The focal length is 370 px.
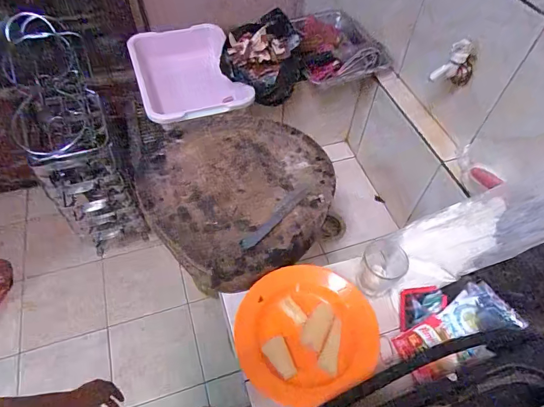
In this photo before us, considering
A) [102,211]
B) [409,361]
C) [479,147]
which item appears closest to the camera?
[409,361]

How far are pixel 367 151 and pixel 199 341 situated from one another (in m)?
0.854

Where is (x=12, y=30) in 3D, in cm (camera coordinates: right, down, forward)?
(-75.1, -49.9, 109.5)

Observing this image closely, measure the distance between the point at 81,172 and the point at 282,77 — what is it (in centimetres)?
67.1

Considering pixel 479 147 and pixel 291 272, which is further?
pixel 479 147

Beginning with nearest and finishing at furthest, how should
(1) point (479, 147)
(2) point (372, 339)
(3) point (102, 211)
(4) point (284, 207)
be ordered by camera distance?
(2) point (372, 339), (4) point (284, 207), (1) point (479, 147), (3) point (102, 211)

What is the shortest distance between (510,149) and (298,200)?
403 millimetres

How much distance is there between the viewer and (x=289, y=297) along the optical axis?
583 mm

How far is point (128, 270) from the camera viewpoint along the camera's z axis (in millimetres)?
1393

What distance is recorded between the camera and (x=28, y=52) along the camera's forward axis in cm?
114.3

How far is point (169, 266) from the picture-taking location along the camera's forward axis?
4.576 feet

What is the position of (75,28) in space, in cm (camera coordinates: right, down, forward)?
(-60.8, -54.0, 117.0)

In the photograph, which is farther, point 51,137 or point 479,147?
point 51,137

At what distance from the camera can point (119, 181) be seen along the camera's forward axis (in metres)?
1.174

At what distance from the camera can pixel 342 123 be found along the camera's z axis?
3.724 ft

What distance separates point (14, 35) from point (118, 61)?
0.295m

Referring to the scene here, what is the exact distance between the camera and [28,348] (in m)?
1.220

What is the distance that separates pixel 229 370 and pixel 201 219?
796mm

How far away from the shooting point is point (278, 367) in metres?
0.519

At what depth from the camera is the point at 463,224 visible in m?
0.531

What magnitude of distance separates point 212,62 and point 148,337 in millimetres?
940

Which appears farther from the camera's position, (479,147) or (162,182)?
(479,147)

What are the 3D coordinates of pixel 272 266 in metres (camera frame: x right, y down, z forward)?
(0.002, 0.103, 0.591)
